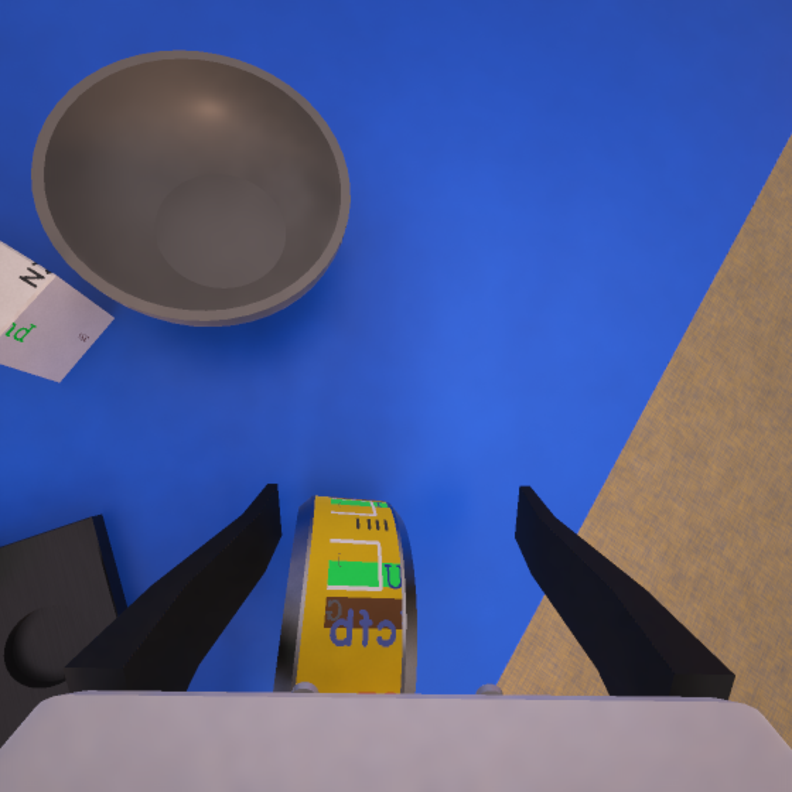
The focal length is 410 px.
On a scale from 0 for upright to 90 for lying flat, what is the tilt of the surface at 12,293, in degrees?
90°
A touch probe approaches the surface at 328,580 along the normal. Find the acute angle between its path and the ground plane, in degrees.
54°
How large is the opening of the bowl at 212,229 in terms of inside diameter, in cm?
10.5 cm
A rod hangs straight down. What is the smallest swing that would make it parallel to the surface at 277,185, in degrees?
55°
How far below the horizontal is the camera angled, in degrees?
75°
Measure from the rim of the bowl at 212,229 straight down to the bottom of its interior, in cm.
3.5 cm
